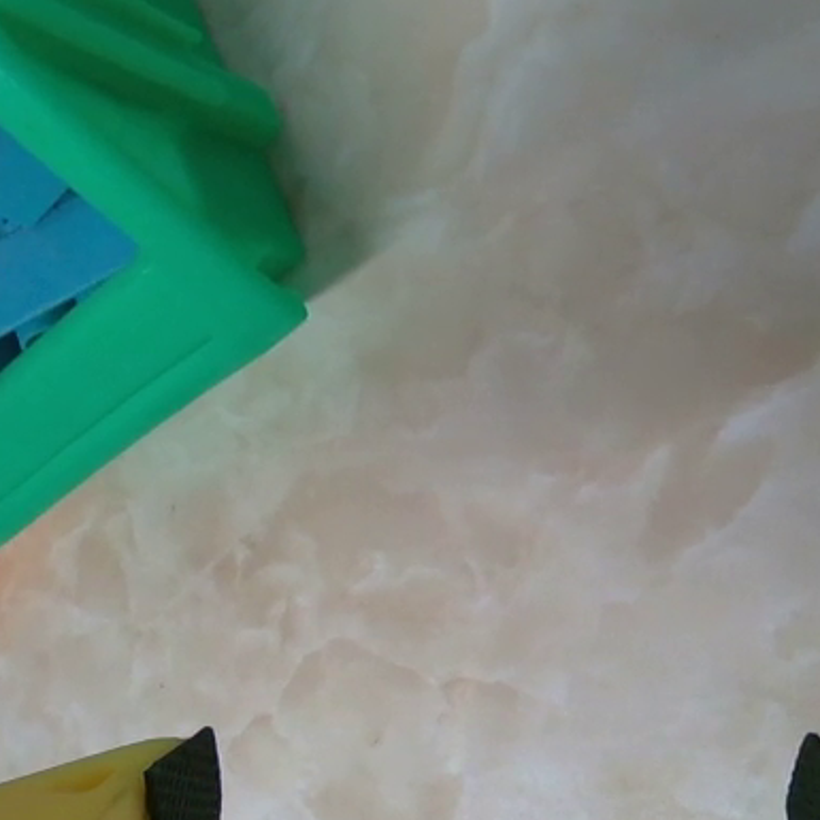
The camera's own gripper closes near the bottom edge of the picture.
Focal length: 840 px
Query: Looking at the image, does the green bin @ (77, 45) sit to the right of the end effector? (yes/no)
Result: No.
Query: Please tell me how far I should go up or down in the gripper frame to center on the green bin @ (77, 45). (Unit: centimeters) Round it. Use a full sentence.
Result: In the gripper frame, the vertical correction needed to align with the green bin @ (77, 45) is 8 cm up.
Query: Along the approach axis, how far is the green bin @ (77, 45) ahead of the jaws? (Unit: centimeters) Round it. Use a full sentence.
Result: Measured along the approach axis, the fingertips are short of the green bin @ (77, 45) by 9 cm.
